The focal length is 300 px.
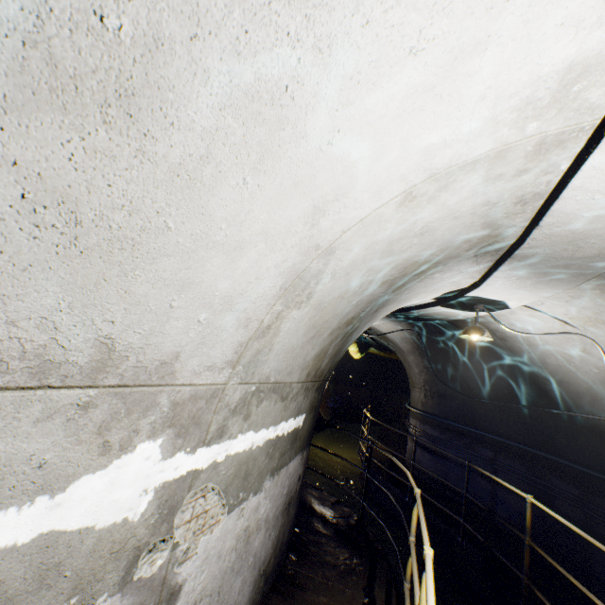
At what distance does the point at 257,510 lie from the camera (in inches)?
105

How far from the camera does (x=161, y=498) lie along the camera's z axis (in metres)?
1.56

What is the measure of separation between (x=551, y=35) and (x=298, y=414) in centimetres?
322

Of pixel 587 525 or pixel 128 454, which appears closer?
pixel 128 454

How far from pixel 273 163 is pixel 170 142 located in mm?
383

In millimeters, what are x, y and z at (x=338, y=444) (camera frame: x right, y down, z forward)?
(1634, 6386, 13578)

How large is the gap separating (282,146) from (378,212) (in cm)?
89

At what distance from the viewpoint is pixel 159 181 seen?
0.90 meters

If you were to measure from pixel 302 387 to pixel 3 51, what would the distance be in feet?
9.69

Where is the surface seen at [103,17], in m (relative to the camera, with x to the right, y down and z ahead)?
(-0.40, -0.57, 0.60)

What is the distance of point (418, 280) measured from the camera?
3.42 m

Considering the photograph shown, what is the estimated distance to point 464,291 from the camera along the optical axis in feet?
14.0

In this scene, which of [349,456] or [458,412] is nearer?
[458,412]

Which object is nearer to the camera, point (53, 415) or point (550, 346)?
point (53, 415)

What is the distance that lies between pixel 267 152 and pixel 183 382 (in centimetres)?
112

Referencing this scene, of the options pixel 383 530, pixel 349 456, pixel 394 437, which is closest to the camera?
pixel 383 530

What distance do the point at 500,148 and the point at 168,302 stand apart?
183cm

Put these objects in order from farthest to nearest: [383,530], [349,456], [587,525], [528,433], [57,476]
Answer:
[349,456]
[383,530]
[528,433]
[587,525]
[57,476]

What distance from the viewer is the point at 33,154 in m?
0.67

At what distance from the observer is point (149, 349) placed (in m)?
1.24

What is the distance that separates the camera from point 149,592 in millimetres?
1593

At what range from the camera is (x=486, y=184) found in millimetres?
1900

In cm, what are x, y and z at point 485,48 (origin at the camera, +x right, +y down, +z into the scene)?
(65, -91, 108)
